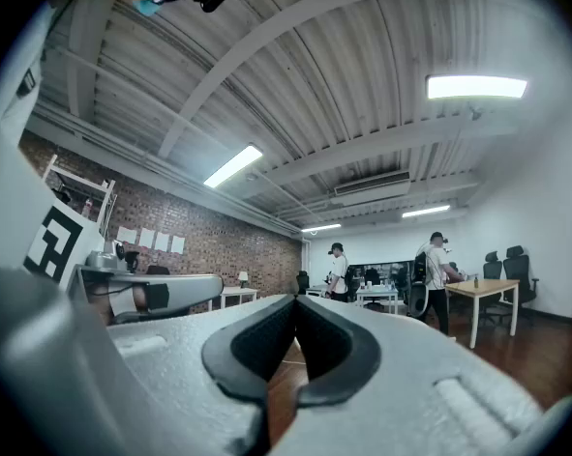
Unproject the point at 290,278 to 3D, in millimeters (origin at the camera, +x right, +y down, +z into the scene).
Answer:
(151, 1728, 4824)

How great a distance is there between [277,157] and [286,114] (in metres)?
0.801

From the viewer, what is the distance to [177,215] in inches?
90.62

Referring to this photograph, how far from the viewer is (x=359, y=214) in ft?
14.415

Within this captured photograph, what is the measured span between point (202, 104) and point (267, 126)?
2.836ft

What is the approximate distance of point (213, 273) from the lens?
8.974 ft

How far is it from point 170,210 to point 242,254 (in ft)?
5.899

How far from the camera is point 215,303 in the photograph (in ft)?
8.680

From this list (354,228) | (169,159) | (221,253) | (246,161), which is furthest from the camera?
(354,228)

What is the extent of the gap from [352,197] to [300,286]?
2.946 m

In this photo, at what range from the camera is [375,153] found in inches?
61.62

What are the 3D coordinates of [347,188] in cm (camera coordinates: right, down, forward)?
(114.1, -72.5, 249.3)

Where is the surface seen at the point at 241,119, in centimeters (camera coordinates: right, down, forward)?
(-59.5, -138.3, 157.1)

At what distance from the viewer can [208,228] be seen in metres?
2.787

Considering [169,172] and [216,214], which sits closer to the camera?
[169,172]

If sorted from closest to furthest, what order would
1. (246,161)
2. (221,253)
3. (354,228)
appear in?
(246,161) → (221,253) → (354,228)

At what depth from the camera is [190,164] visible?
2.296 metres

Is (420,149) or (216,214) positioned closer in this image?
(420,149)

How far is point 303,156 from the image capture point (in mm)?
2188

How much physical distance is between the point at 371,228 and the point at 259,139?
151.62 inches

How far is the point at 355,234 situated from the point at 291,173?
11.390ft

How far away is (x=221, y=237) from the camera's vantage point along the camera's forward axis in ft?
9.833

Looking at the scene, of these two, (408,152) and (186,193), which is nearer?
(408,152)
